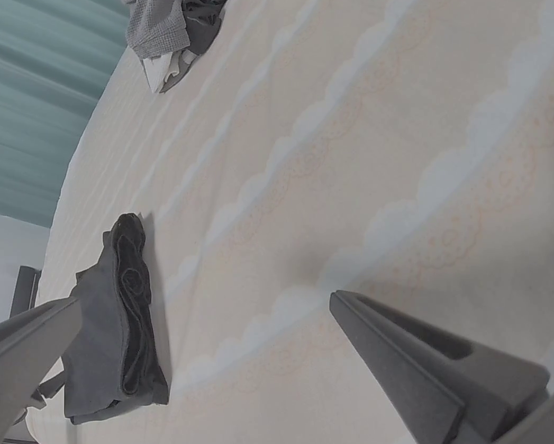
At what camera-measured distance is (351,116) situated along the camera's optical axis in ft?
0.447

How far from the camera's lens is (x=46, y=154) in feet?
4.997

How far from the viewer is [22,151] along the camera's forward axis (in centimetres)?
141.1

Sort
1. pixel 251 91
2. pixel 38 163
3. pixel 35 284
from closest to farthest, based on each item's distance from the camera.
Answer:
pixel 251 91
pixel 38 163
pixel 35 284

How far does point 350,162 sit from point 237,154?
9.1cm

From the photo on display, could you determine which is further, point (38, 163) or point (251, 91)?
point (38, 163)

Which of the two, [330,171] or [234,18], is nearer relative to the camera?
[330,171]

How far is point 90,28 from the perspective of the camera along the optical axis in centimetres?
101.0

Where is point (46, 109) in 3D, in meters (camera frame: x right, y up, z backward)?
(-1.483, 0.688, -1.264)

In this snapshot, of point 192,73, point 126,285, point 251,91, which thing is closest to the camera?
point 251,91

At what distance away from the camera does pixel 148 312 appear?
231mm

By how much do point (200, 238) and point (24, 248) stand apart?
2783 millimetres

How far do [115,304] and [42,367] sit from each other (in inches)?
7.04

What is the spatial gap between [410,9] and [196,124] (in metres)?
0.206

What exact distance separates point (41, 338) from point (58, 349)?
0.014 m

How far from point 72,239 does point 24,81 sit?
1.388m

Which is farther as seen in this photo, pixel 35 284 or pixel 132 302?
pixel 35 284

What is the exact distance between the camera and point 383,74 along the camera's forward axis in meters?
0.126

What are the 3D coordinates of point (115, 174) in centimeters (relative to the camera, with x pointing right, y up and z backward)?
(-28.6, 7.7, -42.8)

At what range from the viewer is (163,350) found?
0.204 m

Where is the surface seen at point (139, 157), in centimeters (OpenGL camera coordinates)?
(-19.3, 8.9, -34.9)

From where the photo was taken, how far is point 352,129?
0.135 meters

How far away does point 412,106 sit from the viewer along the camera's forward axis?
0.115 m
